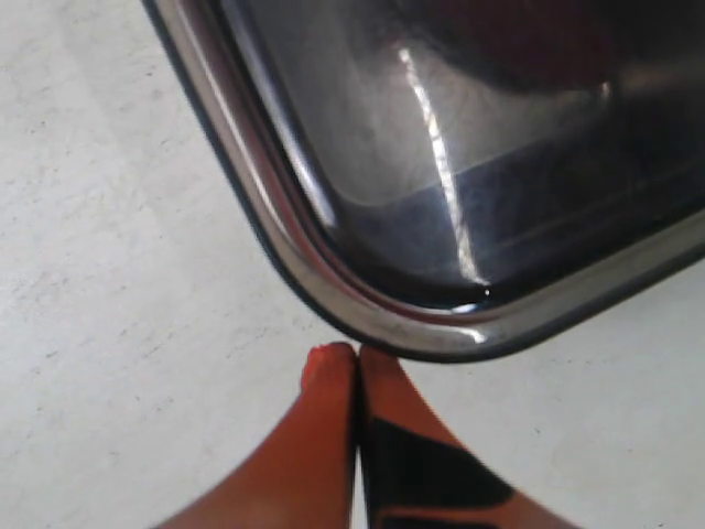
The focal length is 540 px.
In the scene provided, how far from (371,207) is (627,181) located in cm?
9.0

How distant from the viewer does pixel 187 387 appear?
6.96 inches

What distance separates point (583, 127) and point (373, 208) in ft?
0.249

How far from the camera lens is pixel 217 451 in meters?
0.182

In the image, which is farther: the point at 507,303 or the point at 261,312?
the point at 261,312

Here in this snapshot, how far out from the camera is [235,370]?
179 mm

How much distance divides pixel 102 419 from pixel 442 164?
0.445ft

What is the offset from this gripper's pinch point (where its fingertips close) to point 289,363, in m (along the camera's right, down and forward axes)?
(-0.022, 0.009, 0.062)

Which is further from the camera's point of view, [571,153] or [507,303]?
[571,153]

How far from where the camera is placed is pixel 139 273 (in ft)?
0.554

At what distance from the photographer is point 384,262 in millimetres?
178

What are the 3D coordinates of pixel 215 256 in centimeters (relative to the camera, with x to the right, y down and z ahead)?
(-4.3, 0.5, 17.2)

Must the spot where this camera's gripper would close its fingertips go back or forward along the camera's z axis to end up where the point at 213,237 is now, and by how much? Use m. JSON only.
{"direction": "forward", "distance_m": 0.051}

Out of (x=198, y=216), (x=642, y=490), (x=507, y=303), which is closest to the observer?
(x=507, y=303)

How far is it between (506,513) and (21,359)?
0.520 ft

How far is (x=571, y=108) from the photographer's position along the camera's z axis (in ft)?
0.596

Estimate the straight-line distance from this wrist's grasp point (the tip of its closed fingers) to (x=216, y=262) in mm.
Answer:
73

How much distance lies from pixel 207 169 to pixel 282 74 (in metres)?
0.037

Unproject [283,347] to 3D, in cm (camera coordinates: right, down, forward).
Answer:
(-2.2, 3.6, 18.0)

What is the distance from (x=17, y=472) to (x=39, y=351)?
0.133ft

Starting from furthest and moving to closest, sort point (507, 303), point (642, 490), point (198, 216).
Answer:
point (642, 490)
point (198, 216)
point (507, 303)

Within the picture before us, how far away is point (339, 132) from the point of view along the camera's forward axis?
17.1cm

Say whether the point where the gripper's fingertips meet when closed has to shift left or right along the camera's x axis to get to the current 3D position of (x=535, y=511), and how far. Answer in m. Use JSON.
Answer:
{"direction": "right", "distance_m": 0.019}

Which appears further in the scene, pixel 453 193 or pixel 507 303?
pixel 453 193

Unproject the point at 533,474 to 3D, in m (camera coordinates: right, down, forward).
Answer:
(0.068, 0.087, 0.204)

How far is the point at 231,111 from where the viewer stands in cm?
10.4

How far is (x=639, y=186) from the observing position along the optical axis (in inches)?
7.48
